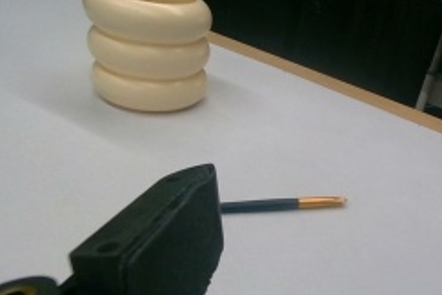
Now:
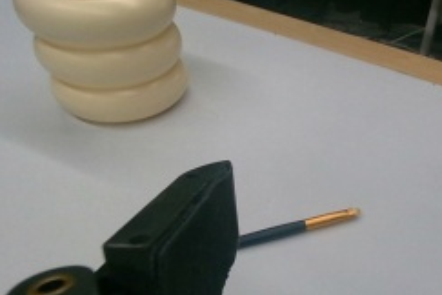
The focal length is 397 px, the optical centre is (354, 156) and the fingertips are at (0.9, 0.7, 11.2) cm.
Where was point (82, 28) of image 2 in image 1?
[134, 22]
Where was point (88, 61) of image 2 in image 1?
[128, 50]
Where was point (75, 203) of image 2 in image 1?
[98, 161]
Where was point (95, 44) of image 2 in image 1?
[138, 37]
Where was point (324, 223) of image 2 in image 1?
[314, 205]
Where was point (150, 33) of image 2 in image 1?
[185, 39]
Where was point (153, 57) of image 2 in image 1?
[183, 59]
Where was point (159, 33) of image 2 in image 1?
[192, 41]
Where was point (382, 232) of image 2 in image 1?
[366, 219]
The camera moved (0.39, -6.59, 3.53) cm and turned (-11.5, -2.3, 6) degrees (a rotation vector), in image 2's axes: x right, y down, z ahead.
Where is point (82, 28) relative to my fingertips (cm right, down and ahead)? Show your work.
Same point in image 1: (134, 22)
Lens distortion: small
With the camera's turn undone = (134, 22) rotated by (11.5, 2.3, -6) degrees = (119, -44)
Disparity in y = -44 - 28 = -72 px
Pixels from centre = -44 - 156 = -200 px
Depth = (focal length * move down - pixels from centre * move ahead) / disparity = (397 * (-6.59) - (-200) * 3.53) / (-72) = (-2616.23 - (-706)) / (-72) = -1910.23 / (-72) = 26.5 cm
Right of the camera: about -18.3 cm
Down from the camera: about -8.7 cm
Offset = (right, down, depth) - fingertips = (-18.3, -8.7, 26.5) - (0.9, 0.7, 11.2) = (-19.2, -9.4, 15.3) cm
Between the fingers? no
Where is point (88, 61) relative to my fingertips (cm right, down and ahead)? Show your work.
Same point in image 1: (128, 50)
Lens distortion: small
With the camera's turn undone = (128, 50) rotated by (11.5, 2.3, -6) degrees = (119, -12)
Disparity in y = -12 - 61 = -73 px
Pixels from centre = -12 - 156 = -168 px
Depth = (focal length * move down - pixels from centre * move ahead) / disparity = (397 * (-6.59) - (-168) * 3.53) / (-73) = (-2616.23 - (-593.04)) / (-73) = -2023.19 / (-73) = 27.7 cm
Right of the camera: about -18.7 cm
Down from the camera: about -6.8 cm
Offset = (right, down, depth) - fingertips = (-18.7, -6.8, 27.7) - (0.9, 0.7, 11.2) = (-19.6, -7.5, 16.5) cm
Between the fingers? no
